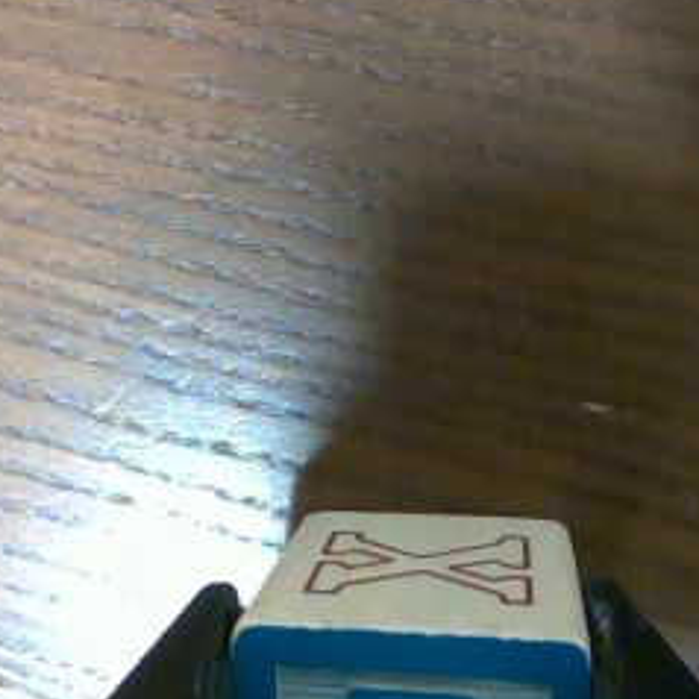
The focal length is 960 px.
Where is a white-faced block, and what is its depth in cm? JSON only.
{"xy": [412, 644], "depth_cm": 7.6}
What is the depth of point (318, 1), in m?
0.104
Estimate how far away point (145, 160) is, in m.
0.108
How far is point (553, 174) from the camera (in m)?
0.102
